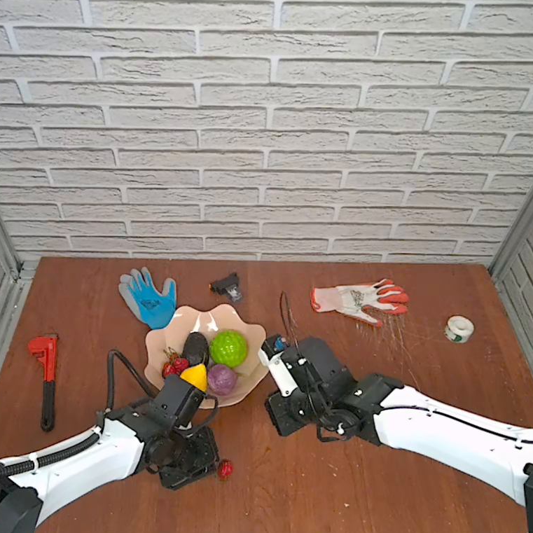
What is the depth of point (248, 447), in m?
0.945
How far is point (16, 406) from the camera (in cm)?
99.5
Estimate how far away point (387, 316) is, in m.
1.158
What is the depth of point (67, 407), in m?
0.997
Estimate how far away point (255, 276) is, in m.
1.234
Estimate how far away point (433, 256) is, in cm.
128.1
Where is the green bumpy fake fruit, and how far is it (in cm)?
(229, 349), 99.4 cm
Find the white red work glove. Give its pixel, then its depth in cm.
(361, 301), 117.7 cm
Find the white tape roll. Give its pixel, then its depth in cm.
(459, 328), 110.5 cm
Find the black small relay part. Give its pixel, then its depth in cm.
(230, 286), 118.7 cm
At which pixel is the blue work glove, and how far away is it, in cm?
(154, 309), 114.4 cm
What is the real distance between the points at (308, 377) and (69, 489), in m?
0.330
